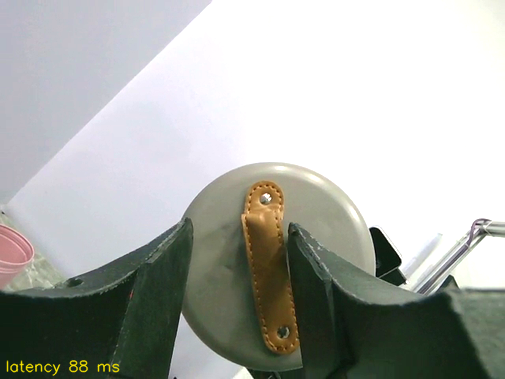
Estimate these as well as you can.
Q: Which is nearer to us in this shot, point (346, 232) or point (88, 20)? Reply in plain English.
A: Closer: point (346, 232)
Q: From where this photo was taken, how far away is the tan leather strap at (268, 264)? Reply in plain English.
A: I'd estimate 14 centimetres.
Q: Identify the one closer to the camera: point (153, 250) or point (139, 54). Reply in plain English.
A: The nearer one is point (153, 250).
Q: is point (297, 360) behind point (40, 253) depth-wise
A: No.
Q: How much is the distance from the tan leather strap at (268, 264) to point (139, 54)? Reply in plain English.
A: I get 92 centimetres.
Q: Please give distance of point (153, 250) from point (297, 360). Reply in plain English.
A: It comes to 9 centimetres.
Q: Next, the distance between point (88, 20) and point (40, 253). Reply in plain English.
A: Around 63 centimetres, point to point.
